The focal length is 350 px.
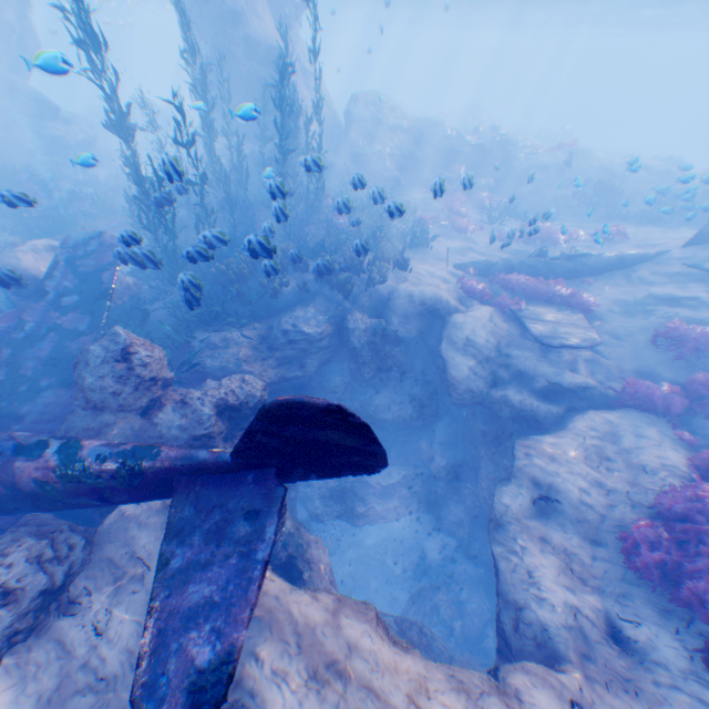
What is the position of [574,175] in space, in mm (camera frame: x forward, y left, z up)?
(22812, -14151, 11513)

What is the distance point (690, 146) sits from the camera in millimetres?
57500

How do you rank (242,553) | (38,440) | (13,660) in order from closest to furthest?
(242,553)
(13,660)
(38,440)

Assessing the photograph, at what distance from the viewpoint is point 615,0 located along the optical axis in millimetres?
31156

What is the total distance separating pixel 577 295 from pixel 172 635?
47.0 ft

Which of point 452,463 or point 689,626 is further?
point 452,463

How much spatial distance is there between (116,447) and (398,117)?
1047 inches

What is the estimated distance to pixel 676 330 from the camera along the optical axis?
1091 centimetres

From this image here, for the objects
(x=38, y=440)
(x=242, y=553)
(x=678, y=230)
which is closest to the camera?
(x=242, y=553)

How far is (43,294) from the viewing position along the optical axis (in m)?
8.98

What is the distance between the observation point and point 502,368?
11.0 meters

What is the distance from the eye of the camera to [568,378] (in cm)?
1048

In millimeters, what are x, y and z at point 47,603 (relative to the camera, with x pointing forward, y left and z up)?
(4875, 4228, -3420)

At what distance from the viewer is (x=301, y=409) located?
3.94 meters

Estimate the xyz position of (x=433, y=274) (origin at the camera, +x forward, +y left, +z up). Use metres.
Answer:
(14.55, -3.25, 3.30)

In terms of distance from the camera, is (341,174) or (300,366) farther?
(341,174)

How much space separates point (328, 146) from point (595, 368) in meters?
21.8

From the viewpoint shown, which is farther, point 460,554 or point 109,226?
point 109,226

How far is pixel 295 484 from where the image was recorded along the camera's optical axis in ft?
36.6

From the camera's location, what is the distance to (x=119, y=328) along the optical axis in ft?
22.4

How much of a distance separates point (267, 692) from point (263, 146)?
1950cm

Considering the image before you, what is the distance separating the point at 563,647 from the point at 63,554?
8.06 meters

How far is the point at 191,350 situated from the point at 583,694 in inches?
420
